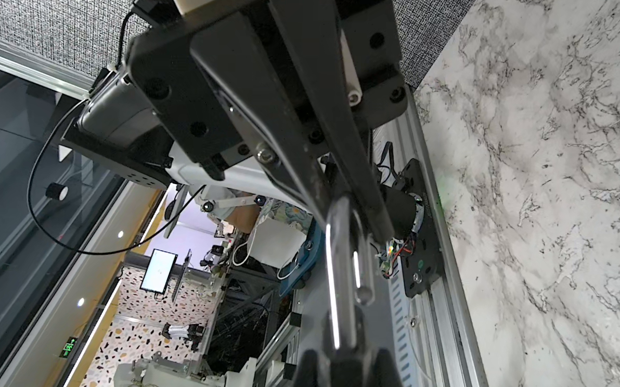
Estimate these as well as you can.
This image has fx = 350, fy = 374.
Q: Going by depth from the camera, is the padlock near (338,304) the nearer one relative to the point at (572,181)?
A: Yes
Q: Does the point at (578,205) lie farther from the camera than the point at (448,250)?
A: No
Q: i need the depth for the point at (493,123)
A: Approx. 38.8 cm
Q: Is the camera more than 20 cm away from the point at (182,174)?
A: Yes
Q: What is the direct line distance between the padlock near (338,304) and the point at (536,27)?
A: Approx. 43.4 cm
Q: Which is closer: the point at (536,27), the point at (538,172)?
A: The point at (538,172)
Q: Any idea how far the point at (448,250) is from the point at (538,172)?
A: Approx. 13.6 cm
